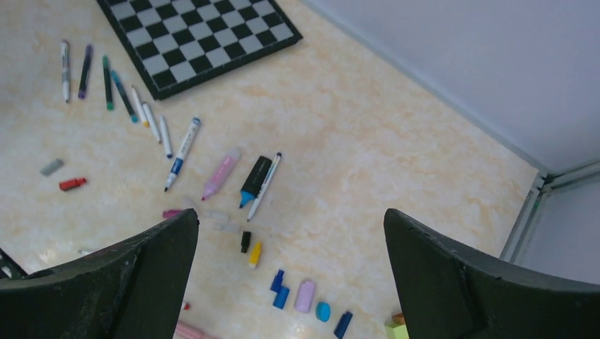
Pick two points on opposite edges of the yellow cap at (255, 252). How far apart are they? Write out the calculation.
Physical size ≈ 4.0 cm
Opposite edges: (251, 267), (259, 241)
Apparent size = √((259 − 251)² + (267 − 241)²) = 27 px
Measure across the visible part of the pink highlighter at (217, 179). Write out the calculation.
Physical size ≈ 10.7 cm
Opposite edges: (203, 200), (238, 148)
Apparent size = √((238 − 203)² + (200 − 148)²) = 63 px
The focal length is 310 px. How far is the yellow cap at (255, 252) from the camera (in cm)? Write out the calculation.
Distance from the camera = focal length × physical size ÷ apparent size = 310 × 4.0 ÷ 27 = 45.9 cm
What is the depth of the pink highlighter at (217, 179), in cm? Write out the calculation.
Distance from the camera = focal length × physical size ÷ apparent size = 310 × 10.7 ÷ 63 = 52.7 cm
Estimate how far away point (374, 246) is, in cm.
51.8
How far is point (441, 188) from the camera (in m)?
0.57
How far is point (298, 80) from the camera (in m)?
0.61
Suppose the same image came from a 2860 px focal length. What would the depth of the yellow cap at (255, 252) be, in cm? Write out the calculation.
Distance from the camera = focal length × physical size ÷ apparent size = 2860 × 4.0 ÷ 27 = 423.7 cm
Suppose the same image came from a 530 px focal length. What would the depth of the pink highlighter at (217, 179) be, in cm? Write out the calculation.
Distance from the camera = focal length × physical size ÷ apparent size = 530 × 10.7 ÷ 63 = 90.0 cm
